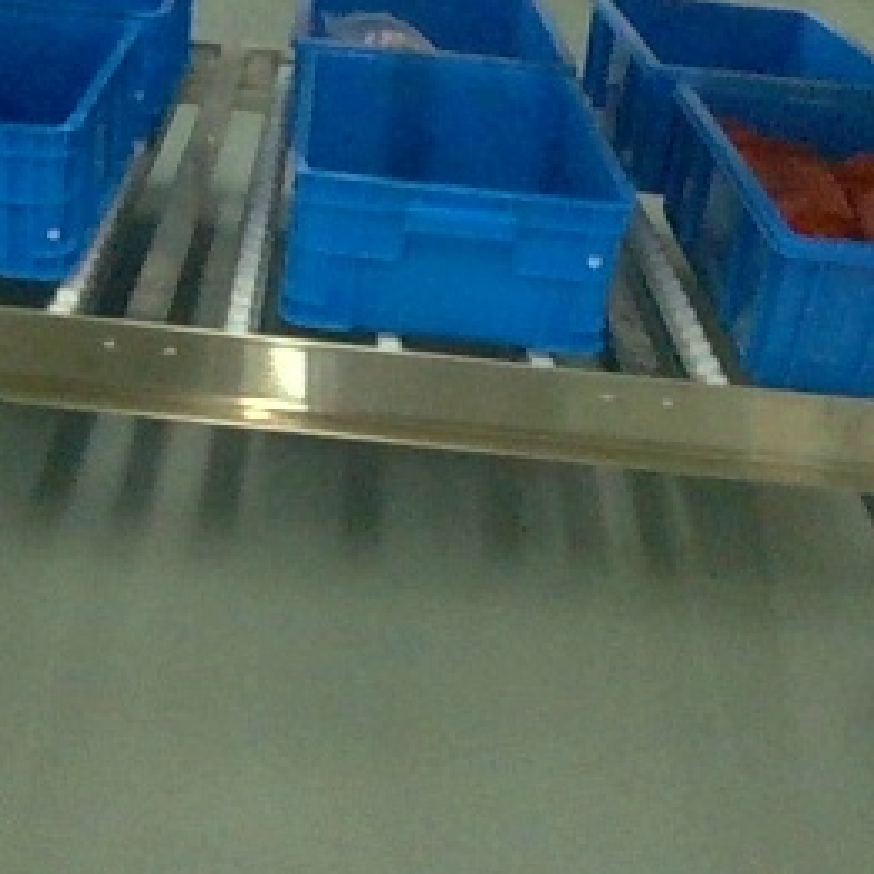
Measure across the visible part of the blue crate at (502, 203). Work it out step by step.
Physical size ≈ 32.2 cm
Edges: (294, 184), (631, 215)
Size in the image = sqrt((631 - 294)^2 + (215 - 184)^2) = 338 px
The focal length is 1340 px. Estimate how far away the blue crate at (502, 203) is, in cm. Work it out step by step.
Distance = focal length * physical size / size in the image = 1340 * 32.2 / 338 = 127.7 cm
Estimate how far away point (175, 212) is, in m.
1.539
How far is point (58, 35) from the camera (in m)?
1.650
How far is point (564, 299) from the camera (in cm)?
132.4
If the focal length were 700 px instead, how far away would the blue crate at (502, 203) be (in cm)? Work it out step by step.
Distance = focal length * physical size / size in the image = 700 * 32.2 / 338 = 66.7 cm
